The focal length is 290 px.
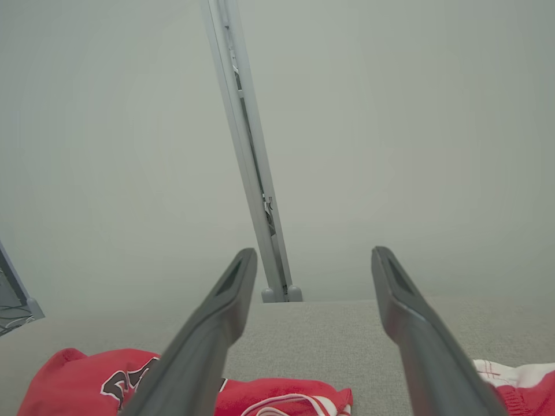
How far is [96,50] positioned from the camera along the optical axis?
74.3cm

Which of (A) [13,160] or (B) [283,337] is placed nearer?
(B) [283,337]

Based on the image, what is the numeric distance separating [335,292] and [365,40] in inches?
23.98

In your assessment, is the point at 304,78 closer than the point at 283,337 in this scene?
No

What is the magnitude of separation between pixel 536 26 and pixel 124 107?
0.929 m

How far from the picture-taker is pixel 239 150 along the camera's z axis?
0.720 meters

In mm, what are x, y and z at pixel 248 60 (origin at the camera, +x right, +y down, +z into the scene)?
(-65, -331, 652)

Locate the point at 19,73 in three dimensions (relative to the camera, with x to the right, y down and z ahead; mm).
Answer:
(-713, -373, 836)

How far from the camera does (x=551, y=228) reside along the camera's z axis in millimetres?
543

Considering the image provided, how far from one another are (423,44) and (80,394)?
752 mm

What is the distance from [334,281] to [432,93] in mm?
506

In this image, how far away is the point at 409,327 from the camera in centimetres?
7.3

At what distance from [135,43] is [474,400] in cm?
87.0

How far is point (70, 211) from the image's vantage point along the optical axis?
0.940 meters

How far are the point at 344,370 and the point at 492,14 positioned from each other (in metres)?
0.661

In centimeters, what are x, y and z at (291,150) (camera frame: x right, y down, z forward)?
(3.4, -13.7, 68.6)

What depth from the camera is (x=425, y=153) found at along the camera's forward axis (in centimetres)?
59.0

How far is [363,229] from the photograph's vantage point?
685 mm

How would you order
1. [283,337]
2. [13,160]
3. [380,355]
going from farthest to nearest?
[13,160], [283,337], [380,355]

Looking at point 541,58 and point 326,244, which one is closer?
point 541,58

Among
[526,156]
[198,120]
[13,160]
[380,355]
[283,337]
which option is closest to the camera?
[380,355]

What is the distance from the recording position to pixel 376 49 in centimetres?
56.4

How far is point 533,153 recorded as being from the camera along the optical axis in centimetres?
51.8
